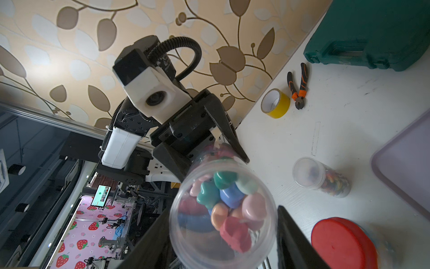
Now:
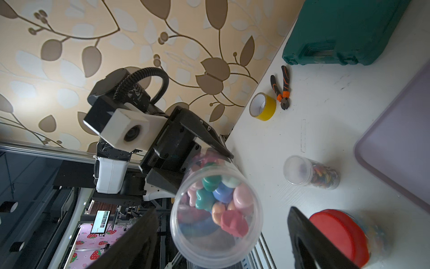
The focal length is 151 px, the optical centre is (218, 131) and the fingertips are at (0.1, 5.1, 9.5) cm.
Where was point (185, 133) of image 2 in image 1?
[204, 119]
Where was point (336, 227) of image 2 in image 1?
[346, 236]
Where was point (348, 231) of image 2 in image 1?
[359, 243]
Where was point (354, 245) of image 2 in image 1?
[365, 258]
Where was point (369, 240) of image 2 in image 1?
[379, 255]
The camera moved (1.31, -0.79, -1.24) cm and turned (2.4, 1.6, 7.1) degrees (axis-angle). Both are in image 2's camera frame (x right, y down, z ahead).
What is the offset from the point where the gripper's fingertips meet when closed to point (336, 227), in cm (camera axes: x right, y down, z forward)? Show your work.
Match in image 1: (346, 236)
Lens distortion: small, but non-square pixels can throw off triangulation
Depth by eye ≈ 21.2 cm
Right of the camera ≈ 16.6 cm
Down from the camera ≈ 12.6 cm
Offset = (right, down, depth) - fingertips = (16.6, 12.6, 21.2) - (0.1, 5.1, 9.5) = (16.5, 7.5, 11.7) cm
Between the fingers? no
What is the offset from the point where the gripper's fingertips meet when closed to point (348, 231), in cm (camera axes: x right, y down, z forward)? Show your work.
Match in image 1: (359, 243)
Lens distortion: small
Without the rotation = (359, 243) rotated by (-2.4, -1.6, -7.1) degrees = (368, 232)
Disparity in x = 368 - 348 = 20 px
Pixels from centre = 368 - 218 = 150 px
Depth = (focal length · move right - pixels from centre · move ahead) / disparity = (151 · 1.31 - 150 · (-1.24)) / 20 = (197.81 - (-186)) / 20 = 383.81 / 20 = 19.2 cm
Right of the camera ≈ 16.6 cm
Down from the camera ≈ 11.9 cm
Offset = (right, down, depth) - fingertips = (16.6, 11.9, 19.2) - (0.1, 5.1, 9.5) = (16.5, 6.8, 9.7) cm
Between the fingers? no
